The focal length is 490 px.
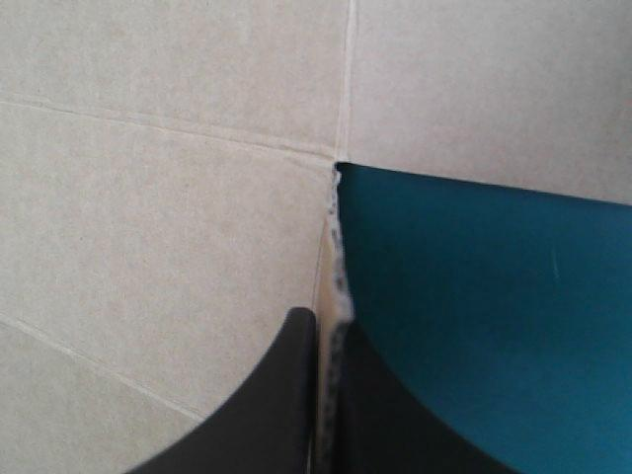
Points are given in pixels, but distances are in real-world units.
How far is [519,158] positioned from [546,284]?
0.033 metres

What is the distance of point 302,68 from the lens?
144mm

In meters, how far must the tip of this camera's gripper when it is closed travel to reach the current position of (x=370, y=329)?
0.033

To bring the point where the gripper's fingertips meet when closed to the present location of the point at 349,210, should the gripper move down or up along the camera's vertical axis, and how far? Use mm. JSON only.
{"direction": "up", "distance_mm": 33}

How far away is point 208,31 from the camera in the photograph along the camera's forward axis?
0.157 meters

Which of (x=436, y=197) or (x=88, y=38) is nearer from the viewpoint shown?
(x=436, y=197)

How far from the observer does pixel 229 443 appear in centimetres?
6.6

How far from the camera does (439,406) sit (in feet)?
0.479

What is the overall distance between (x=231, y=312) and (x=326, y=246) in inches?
1.92

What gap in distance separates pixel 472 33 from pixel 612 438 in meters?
0.109

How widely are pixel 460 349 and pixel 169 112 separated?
12.2 cm

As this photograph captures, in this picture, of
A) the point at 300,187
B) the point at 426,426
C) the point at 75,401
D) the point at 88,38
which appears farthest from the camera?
the point at 75,401

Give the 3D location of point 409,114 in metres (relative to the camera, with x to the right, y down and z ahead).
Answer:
(0.026, -0.027, 0.132)

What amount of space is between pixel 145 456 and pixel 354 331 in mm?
153

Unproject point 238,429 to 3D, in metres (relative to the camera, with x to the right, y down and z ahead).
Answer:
(-0.011, 0.031, 0.070)

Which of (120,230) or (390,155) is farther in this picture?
(120,230)

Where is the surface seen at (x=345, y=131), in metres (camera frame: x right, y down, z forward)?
(0.009, -0.024, 0.142)

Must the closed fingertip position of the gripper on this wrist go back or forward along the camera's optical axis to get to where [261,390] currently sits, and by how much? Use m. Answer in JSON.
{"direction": "back", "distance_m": 0.041}

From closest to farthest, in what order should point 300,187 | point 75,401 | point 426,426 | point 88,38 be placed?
1. point 426,426
2. point 300,187
3. point 88,38
4. point 75,401

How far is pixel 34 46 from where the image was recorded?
0.646 ft

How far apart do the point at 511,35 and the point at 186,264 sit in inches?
5.07

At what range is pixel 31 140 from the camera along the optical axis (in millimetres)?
207

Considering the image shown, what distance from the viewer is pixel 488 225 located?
129mm

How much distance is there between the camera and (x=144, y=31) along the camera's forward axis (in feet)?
0.554

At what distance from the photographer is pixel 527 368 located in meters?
0.132

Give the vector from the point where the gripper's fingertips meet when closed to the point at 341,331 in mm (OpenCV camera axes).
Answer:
(4, -7, -19)

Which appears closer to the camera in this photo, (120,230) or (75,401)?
(120,230)
